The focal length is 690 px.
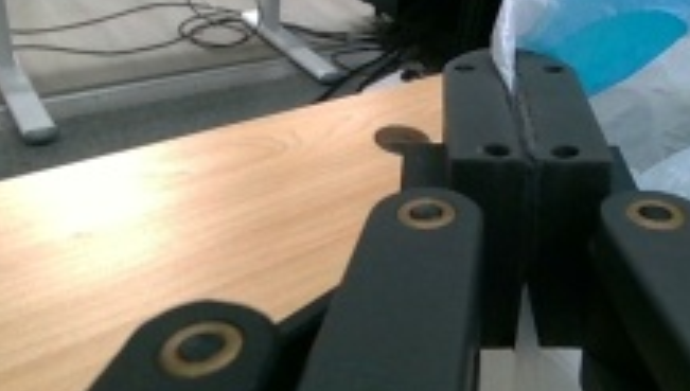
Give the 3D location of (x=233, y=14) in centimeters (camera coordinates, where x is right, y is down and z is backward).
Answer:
(-35.2, -59.1, -228.5)

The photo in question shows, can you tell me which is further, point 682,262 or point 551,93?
point 551,93

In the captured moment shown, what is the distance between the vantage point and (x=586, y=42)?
0.133m

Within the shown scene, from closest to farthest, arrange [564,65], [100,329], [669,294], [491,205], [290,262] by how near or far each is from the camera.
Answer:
[669,294]
[491,205]
[564,65]
[100,329]
[290,262]

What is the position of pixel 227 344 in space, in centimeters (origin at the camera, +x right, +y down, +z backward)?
(-1.0, 1.3, -6.5)

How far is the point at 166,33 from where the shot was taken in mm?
2187

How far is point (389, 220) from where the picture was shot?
77mm

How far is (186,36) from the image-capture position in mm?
2172

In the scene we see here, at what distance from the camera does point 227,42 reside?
7.120ft

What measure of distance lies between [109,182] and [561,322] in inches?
18.05

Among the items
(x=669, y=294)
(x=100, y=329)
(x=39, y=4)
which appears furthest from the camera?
(x=39, y=4)

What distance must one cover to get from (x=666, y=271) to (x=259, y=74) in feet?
6.597

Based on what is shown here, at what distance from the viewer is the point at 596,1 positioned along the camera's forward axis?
0.129 meters

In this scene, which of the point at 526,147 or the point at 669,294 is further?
the point at 526,147

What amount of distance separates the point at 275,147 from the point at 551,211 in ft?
1.587

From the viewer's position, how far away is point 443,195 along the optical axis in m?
0.081

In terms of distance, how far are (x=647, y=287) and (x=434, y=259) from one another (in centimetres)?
2.1

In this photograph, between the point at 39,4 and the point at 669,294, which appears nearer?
the point at 669,294

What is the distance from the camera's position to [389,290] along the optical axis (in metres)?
0.066

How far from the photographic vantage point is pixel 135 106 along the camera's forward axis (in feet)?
5.958

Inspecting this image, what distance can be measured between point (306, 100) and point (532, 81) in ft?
6.048

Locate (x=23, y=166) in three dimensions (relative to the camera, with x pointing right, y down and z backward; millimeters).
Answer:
(-663, -66, -1580)

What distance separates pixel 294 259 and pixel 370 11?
7.125 ft
